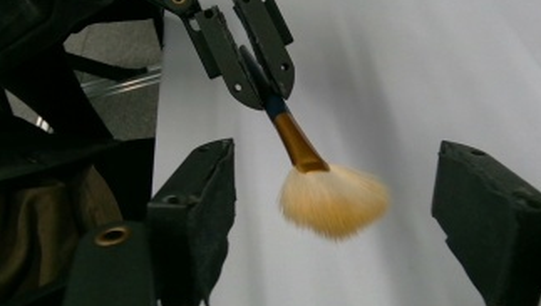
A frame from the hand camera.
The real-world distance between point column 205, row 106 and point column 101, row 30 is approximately 150.5 cm.
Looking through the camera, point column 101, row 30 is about 155.9 cm away.
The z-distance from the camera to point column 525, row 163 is 20.0 cm.
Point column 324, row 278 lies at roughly 20.2 cm from the camera.
